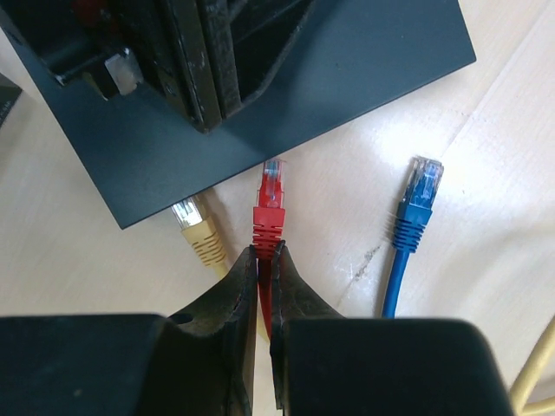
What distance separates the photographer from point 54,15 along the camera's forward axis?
0.064 meters

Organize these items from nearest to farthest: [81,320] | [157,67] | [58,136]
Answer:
[81,320], [157,67], [58,136]

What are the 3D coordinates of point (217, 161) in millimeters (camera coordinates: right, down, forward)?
(-25, -20, 140)

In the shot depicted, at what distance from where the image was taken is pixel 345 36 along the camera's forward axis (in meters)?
0.129

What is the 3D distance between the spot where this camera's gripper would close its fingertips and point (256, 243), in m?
0.010

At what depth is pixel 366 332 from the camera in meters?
0.033

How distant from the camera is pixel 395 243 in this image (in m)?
0.162

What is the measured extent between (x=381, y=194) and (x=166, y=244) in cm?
11.1

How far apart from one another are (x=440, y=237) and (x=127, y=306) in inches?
6.55

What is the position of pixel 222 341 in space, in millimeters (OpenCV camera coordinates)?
(-8, 18, 46)

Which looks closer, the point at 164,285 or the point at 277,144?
the point at 277,144

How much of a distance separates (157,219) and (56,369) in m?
0.146

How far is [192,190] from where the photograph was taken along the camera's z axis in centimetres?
14.3

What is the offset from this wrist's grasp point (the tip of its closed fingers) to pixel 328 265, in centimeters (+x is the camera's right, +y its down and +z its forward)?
(3.0, 0.9, 2.7)

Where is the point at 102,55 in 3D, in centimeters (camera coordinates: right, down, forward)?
(-3.7, -3.2, 7.0)

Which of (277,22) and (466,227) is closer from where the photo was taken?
(277,22)

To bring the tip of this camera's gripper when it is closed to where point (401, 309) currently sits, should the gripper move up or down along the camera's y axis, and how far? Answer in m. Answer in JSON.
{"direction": "down", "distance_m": 0.034}

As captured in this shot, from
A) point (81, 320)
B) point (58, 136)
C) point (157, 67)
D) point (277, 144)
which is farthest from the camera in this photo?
point (58, 136)

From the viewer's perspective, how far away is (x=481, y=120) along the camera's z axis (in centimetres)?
15.8

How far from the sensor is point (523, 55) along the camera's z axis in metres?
0.151

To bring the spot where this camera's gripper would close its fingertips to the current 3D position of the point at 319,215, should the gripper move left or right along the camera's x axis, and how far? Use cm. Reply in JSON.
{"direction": "right", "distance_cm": 2.5}

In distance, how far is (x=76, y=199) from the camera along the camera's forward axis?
169 mm

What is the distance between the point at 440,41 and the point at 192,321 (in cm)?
13.1

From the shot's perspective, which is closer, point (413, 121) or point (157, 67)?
point (157, 67)

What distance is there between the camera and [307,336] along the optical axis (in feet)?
0.107

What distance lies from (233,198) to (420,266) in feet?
0.331

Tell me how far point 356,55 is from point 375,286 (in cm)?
11.1
